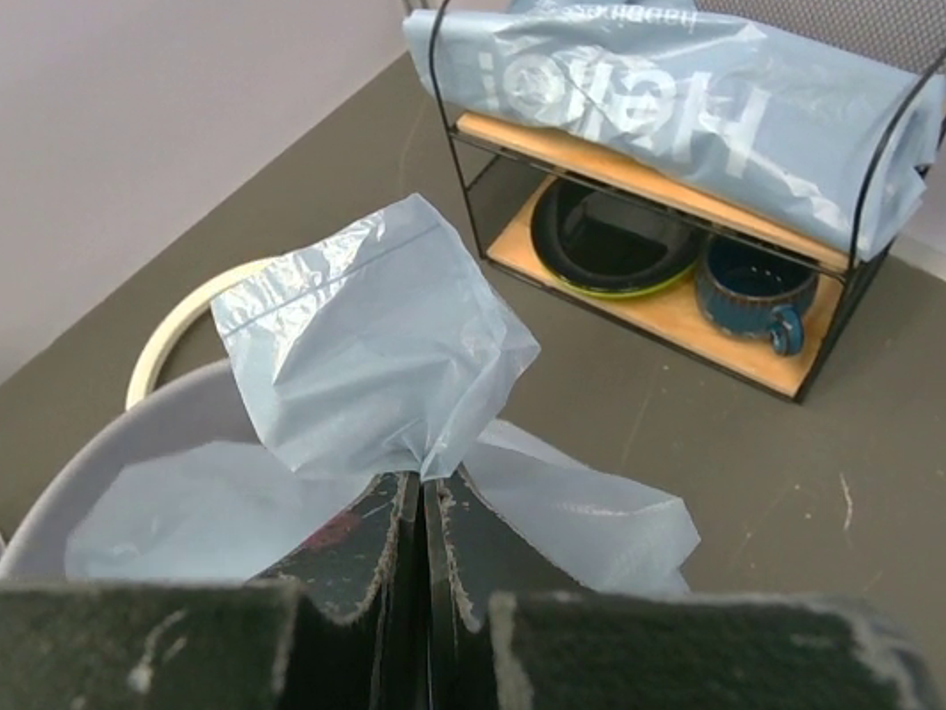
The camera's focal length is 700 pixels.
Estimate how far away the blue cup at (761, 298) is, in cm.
47.7
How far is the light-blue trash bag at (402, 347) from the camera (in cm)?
11.6
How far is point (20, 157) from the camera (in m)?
0.671
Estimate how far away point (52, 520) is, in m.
0.305
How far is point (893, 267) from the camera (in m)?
0.558
